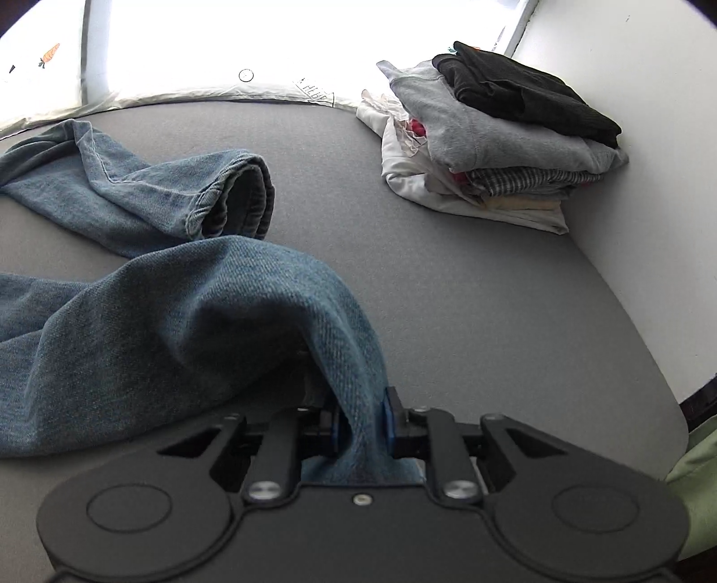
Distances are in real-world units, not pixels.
point (307, 113) to point (525, 81) straight line - 37.4 cm
point (253, 172) camera distance - 21.7 cm
greater camera distance (point (490, 56), point (307, 113)) - point (307, 113)
point (283, 60) distance from lens - 49.4 cm
farther of point (525, 81) and point (614, 427) - point (525, 81)
viewer distance to point (459, 212) - 40.8 cm
true distance point (253, 172) to point (490, 56) - 39.2 cm
point (614, 427) → point (283, 60) length - 76.4 cm
